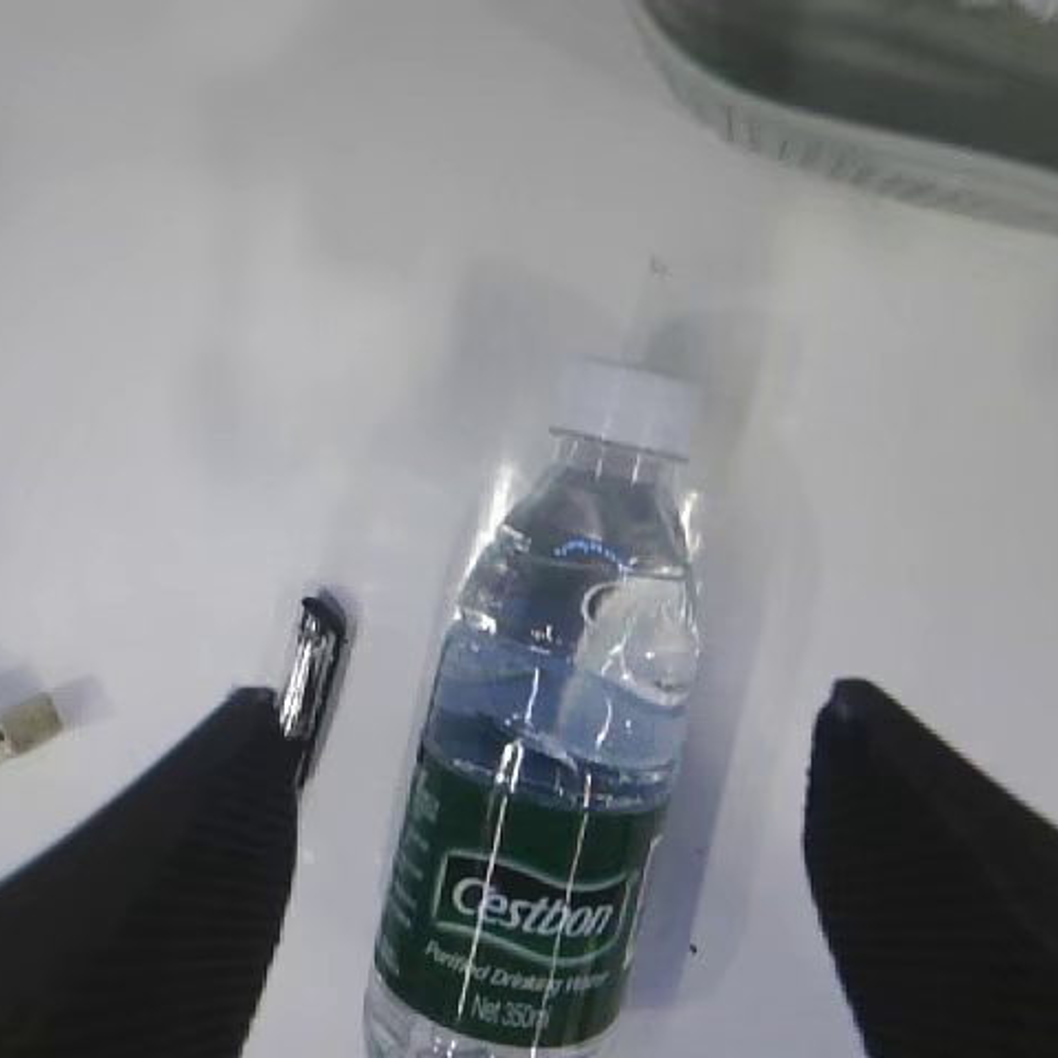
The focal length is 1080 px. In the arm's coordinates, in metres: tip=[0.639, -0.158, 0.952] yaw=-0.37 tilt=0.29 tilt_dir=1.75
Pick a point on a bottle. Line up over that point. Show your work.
Bottle: at (571, 649)
Where the gripper would land: (613, 511)
Error right in the image ≈ -0.008 m
Error up in the image ≈ -0.028 m
Image right, in the arm's axes = (cos(yaw), sin(yaw)) = (cos(-0.37), sin(-0.37)) = (0.932, -0.362)
Image up, in the arm's axes = (-sin(yaw), cos(yaw)) = (0.362, 0.932)
Move = error right × image right + error up × image up = -0.008 × (0.932, -0.362) + (-0.028) × (0.362, 0.932) = (-0.018, -0.023) m
Goal = tip + move = (0.639, -0.158) + (-0.018, -0.023) = (0.621, -0.181) m
Distance to move = √((-0.018)² + (-0.023)²) = 0.029 m
Already lined up (within 0.02 m)? 0.029 ≥ 0.02, so no
